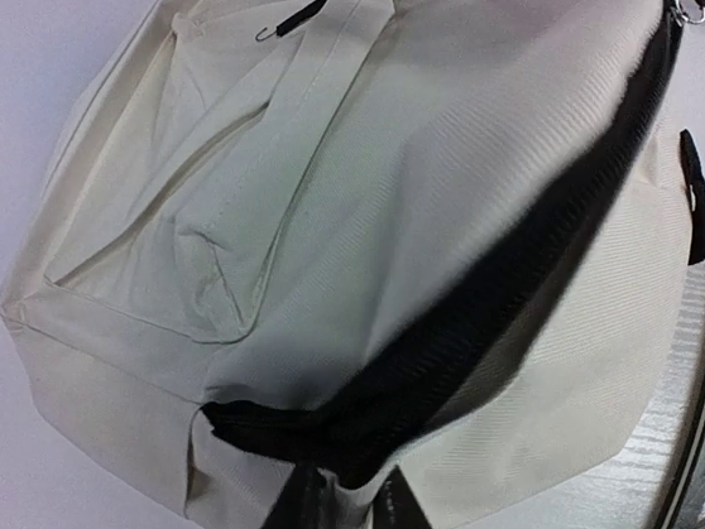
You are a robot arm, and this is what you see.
pixel (x=684, y=385) camera distance: 14.7 cm.
greater camera distance (pixel (x=404, y=494), pixel (x=614, y=325)): Pixel (x=614, y=325).
cream bag (x, y): (x=337, y=188)
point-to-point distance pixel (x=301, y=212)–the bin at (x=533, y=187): Not visible.
